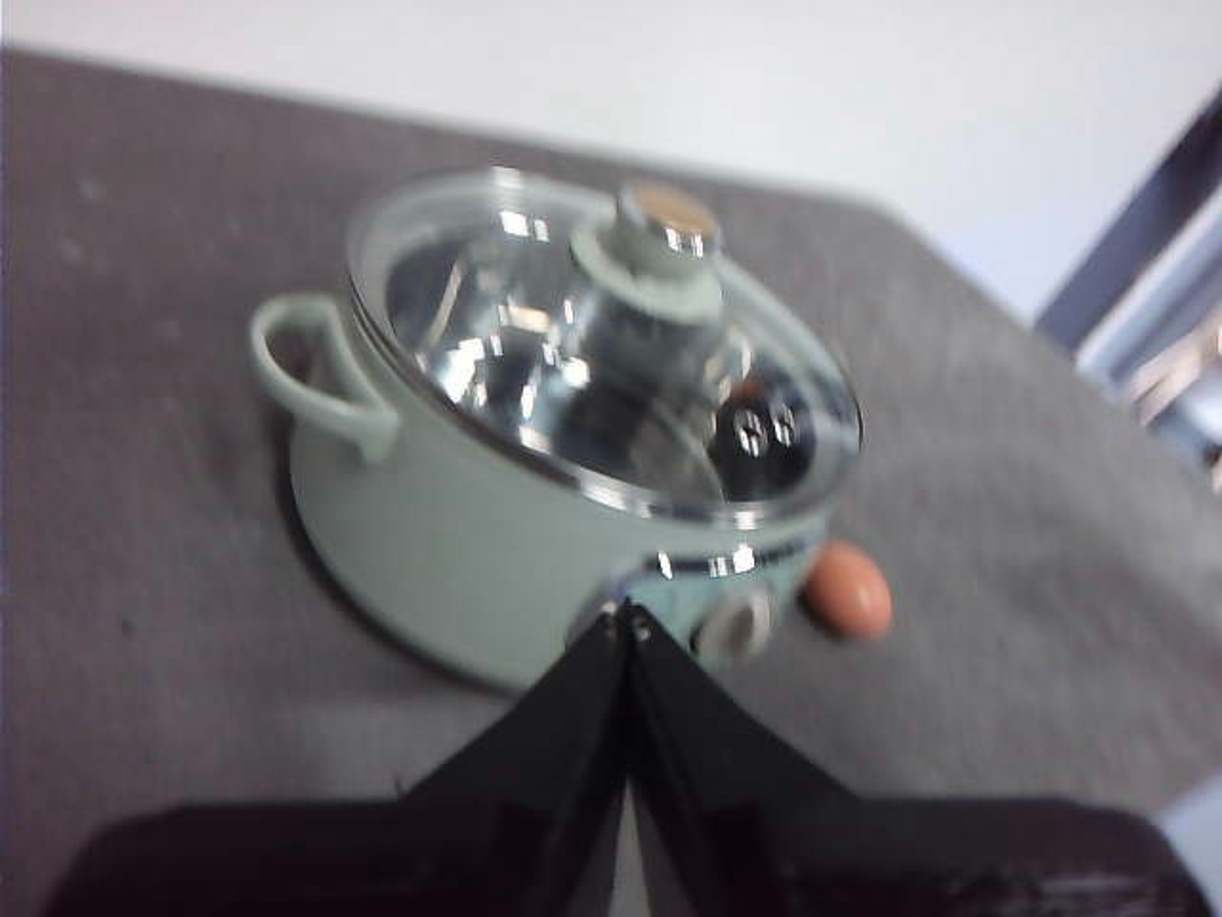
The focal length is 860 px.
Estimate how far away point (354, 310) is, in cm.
31.7
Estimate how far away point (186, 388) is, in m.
0.440
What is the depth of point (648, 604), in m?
0.317
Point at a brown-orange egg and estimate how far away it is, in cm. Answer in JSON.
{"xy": [846, 591], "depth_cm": 48.6}
